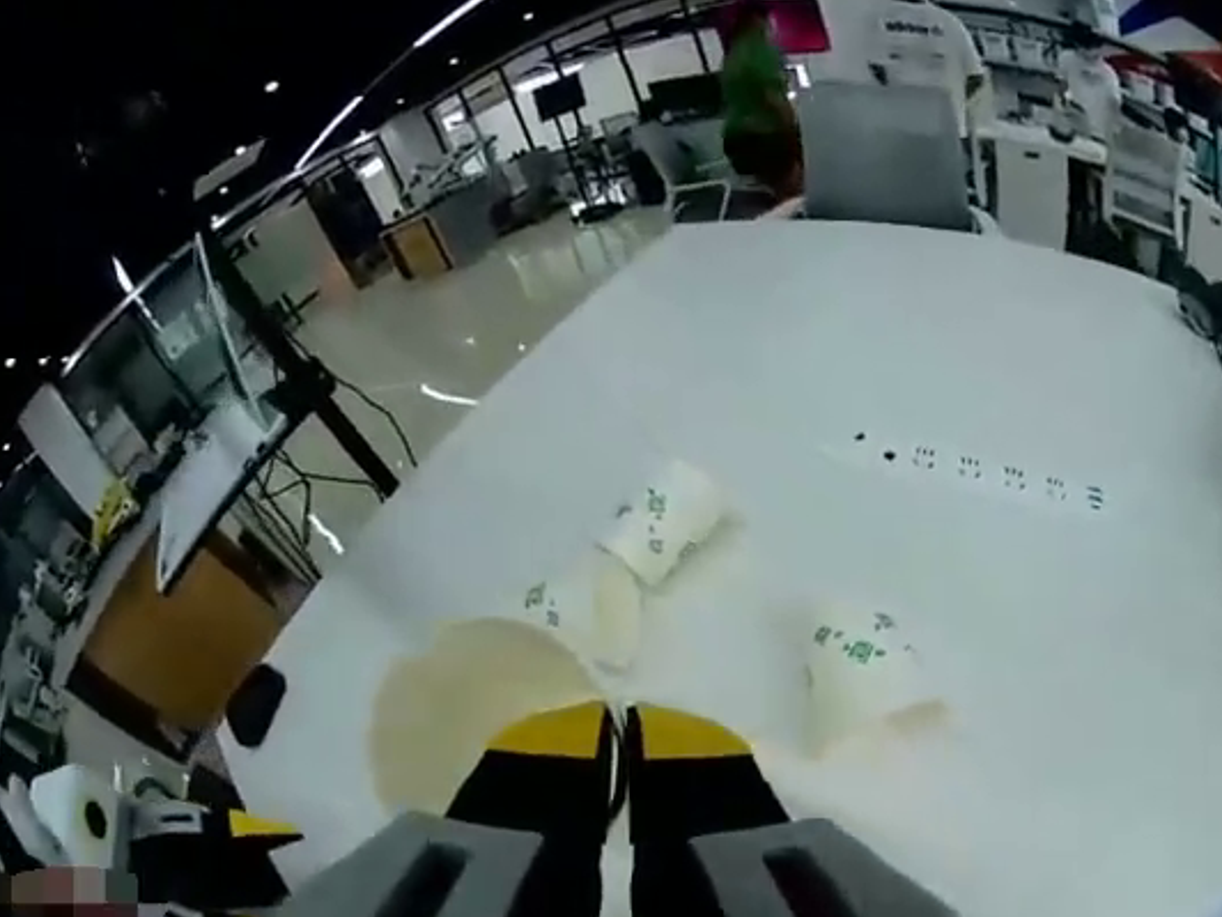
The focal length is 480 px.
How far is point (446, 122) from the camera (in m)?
4.36
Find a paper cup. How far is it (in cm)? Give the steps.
Location: (676, 511)
Opposite edges: (622, 562), (709, 479)
Size in the image = sqrt((709 - 622)**2 + (562 - 479)**2) = 120 px
Real size ~ 8.3 cm
Distance = focal length * real size / size in the image = 480 * 8.3 / 120 = 33.2 cm
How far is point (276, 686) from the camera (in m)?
0.37
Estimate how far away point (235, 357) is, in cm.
38.3
